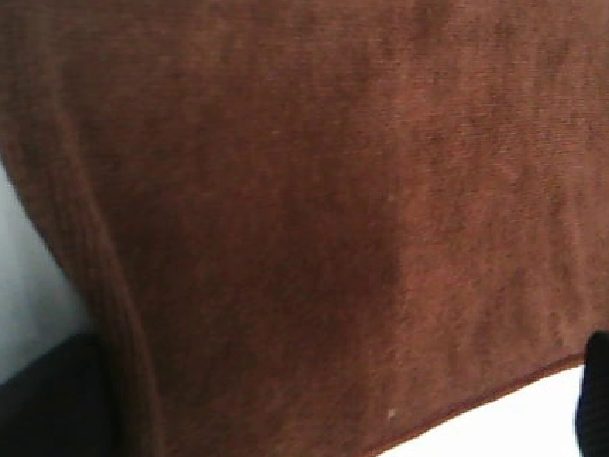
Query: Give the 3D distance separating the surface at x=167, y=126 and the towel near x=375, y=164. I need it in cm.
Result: 5.4cm
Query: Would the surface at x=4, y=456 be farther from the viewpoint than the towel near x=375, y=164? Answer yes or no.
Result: No
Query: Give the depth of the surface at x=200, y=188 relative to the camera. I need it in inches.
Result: 5.2in
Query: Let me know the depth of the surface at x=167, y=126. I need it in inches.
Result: 5.0in
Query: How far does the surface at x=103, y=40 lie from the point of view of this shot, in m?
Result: 0.117m
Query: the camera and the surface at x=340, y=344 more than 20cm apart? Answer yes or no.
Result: No
